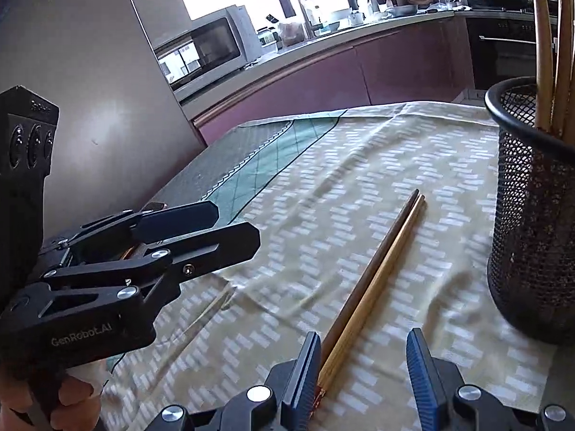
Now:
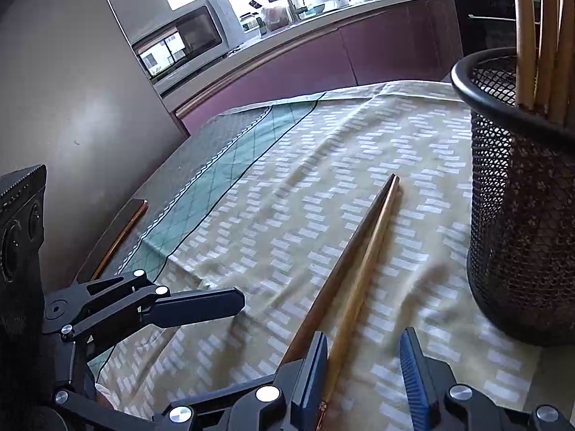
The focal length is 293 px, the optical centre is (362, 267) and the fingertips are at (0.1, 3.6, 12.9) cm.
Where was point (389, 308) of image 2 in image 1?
[416, 311]
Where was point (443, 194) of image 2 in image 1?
[464, 208]
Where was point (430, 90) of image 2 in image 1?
[448, 112]
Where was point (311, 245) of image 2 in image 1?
[340, 252]
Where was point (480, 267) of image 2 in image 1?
[501, 272]
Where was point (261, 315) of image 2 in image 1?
[291, 316]
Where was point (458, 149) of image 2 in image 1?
[476, 168]
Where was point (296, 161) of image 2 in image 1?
[321, 174]
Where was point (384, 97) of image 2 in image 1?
[404, 117]
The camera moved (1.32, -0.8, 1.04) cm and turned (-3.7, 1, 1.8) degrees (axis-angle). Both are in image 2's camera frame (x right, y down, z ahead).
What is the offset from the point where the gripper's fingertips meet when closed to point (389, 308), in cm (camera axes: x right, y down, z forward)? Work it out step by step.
Same point in image 1: (416, 311)
Lens distortion: too large to triangulate
Estimated depth ≈ 14.1 cm
Right of the camera = (x - centre x) * depth / focal length = (389 - 362) * 14.1 / 293 = 1.3 cm
Down from the camera = (y - centre y) * depth / focal length = (308 - 267) * 14.1 / 293 = 2.0 cm
Offset = (right, down, depth) - fingertips = (1.3, 2.0, 14.1) - (0.1, 3.6, 12.9) = (1.2, -1.6, 1.2) cm
Between the fingers? no
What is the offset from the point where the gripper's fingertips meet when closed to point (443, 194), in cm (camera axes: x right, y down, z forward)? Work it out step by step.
Same point in image 1: (464, 208)
Lens distortion: too large to triangulate
Estimated depth ≈ 17.6 cm
Right of the camera ≈ 5.2 cm
Down from the camera ≈ -4.7 cm
Offset = (right, down, depth) - fingertips = (5.2, -4.7, 17.6) - (0.1, 3.6, 12.9) = (5.1, -8.3, 4.7) cm
Between the fingers? no
